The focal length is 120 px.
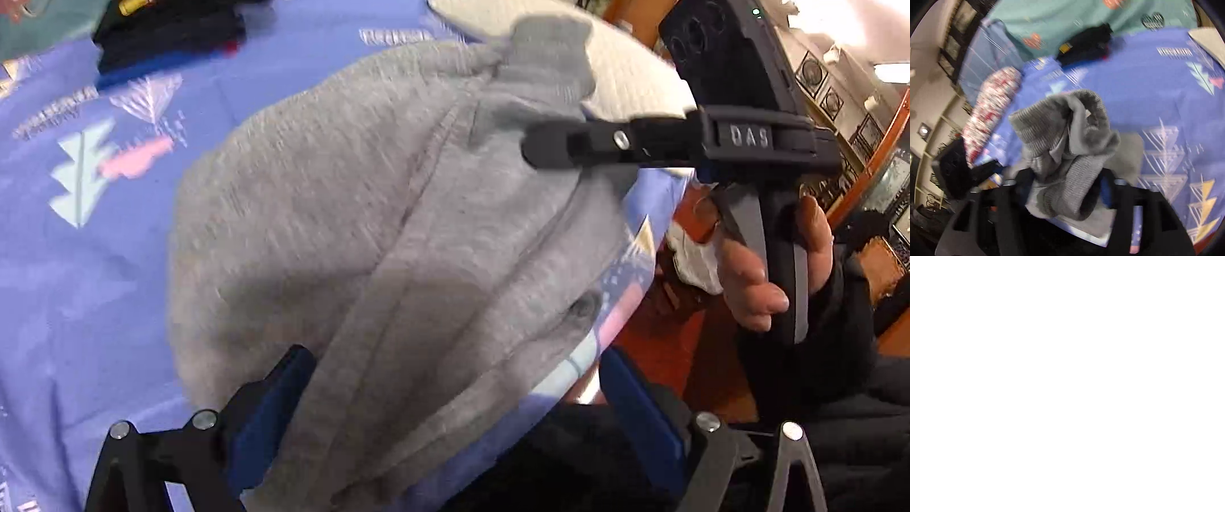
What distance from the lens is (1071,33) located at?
1.758 ft

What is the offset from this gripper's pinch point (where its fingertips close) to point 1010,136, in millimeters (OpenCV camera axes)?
(-256, -4, 389)

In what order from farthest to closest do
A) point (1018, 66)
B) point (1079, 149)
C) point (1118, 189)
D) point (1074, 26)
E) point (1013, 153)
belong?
point (1018, 66)
point (1074, 26)
point (1013, 153)
point (1079, 149)
point (1118, 189)

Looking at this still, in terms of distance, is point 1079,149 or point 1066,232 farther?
point 1066,232

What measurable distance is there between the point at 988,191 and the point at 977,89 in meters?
1.669

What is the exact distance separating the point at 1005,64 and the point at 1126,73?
0.942 m

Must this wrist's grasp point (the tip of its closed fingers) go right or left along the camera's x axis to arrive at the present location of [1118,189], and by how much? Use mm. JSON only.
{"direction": "right", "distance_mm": 35}

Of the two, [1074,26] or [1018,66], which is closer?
[1074,26]

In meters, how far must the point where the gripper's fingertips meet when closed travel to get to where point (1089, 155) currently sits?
0.035

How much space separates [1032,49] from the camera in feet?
2.348

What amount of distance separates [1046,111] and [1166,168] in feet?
0.743

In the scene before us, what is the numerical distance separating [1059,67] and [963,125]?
89.19 inches

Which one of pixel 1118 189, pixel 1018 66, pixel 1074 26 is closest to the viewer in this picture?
pixel 1118 189

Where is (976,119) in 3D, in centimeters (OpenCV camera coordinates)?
(-57.9, -6.2, 63.3)

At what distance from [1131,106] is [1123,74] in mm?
143

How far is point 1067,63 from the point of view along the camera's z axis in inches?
19.30

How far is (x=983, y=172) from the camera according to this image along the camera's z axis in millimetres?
182

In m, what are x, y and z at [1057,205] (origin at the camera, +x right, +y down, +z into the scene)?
(-0.008, 0.077, 0.104)

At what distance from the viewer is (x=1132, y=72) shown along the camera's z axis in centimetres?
33.0

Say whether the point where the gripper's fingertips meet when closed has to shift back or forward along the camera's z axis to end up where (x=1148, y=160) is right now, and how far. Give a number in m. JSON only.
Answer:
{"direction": "forward", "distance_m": 0.058}

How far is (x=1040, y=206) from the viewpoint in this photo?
0.107m

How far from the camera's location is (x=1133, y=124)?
0.251 meters

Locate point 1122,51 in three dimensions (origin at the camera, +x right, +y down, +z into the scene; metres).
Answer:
(0.237, -0.326, 0.394)

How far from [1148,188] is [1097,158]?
151mm

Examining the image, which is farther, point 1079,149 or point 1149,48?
point 1149,48

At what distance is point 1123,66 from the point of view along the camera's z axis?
364 millimetres

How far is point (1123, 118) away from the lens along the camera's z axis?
0.274m
